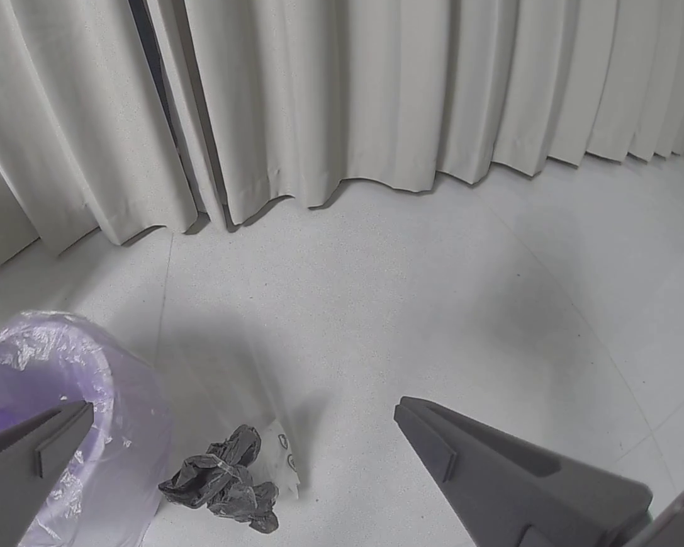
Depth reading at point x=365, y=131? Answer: 72.5 cm.
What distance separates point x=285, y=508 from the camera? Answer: 37.3 cm.
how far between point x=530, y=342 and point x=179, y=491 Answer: 57.9 cm.
